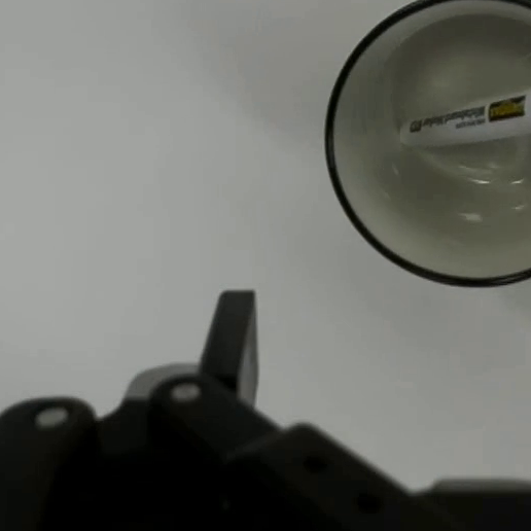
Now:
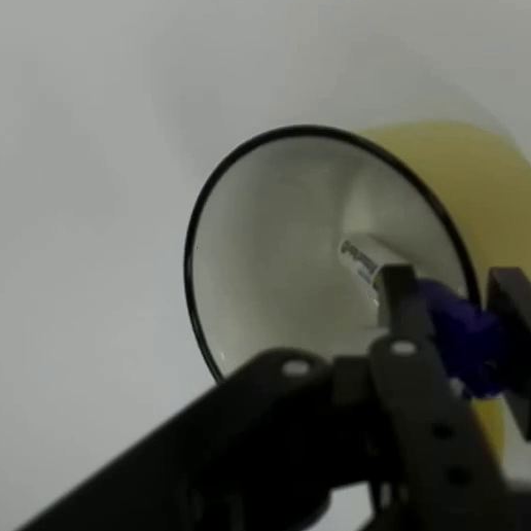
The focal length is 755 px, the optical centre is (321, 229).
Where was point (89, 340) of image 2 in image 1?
[183, 328]
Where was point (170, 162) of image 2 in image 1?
[211, 140]
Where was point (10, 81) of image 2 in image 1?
[35, 126]
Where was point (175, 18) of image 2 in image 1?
[177, 12]
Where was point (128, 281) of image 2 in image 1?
[204, 261]
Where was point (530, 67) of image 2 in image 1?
out of view
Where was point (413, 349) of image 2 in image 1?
on the gripper
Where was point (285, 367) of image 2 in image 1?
on the gripper
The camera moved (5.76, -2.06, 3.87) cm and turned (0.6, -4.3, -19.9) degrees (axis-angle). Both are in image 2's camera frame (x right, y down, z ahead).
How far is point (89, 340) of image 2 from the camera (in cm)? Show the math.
Match in image 1: (183, 328)
Lens distortion: small
Corrected for the turn = (183, 328) rotated by (-0.6, 4.3, 19.9) degrees = (213, 292)
Shift in x = 213 - 89 = 124 px
Pixels from centre = 213 - 321 = -108 px
Depth = (focal length * move right - pixels from centre * move ahead) / shift = (755 * 5.76 - (-108) * 3.87) / 124 = (4348.8 - (-417.96)) / 124 = 4766.76 / 124 = 38.4 cm
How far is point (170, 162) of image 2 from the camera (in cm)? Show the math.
Match in image 1: (211, 140)
Lens distortion: small
Corrected for the turn = (211, 140) rotated by (-0.6, 4.3, 19.9) degrees = (302, 126)
Shift in x = 302 - 170 = 132 px
Pixels from centre = 302 - 321 = -19 px
Depth = (focal length * move right - pixels from centre * move ahead) / shift = (755 * 5.76 - (-19) * 3.87) / 132 = (4348.8 - (-73.53)) / 132 = 4422.33 / 132 = 33.5 cm
